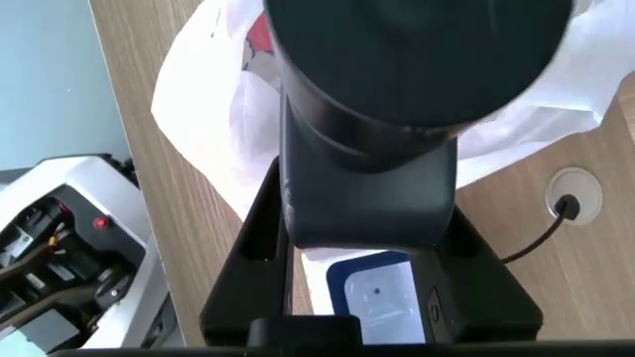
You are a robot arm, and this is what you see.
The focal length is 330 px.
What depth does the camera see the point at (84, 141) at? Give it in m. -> 1.011 m or so.
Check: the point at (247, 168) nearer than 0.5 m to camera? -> yes
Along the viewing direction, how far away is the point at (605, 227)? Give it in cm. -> Estimated at 29.8 cm.
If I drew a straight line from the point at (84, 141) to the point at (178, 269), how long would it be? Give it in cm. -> Best guess: 96.6 cm.
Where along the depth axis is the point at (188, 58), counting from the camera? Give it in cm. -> It's 24.0 cm away.
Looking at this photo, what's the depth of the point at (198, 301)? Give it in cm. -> That's 28.6 cm.
